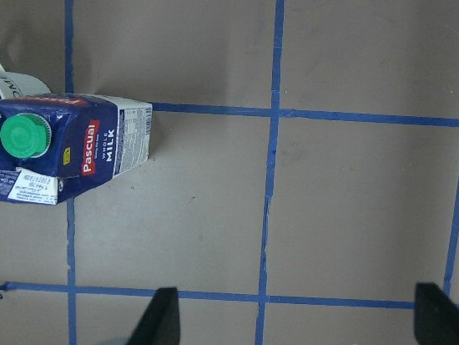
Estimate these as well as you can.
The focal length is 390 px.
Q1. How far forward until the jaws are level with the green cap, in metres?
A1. The fingertips would come level with the green cap after a forward move of 0.117 m.

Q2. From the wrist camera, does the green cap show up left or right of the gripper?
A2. The lateral correction needed for the green cap is to the left.

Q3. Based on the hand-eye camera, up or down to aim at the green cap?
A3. To be aimed dead at the green cap, I should move in my camera view up.

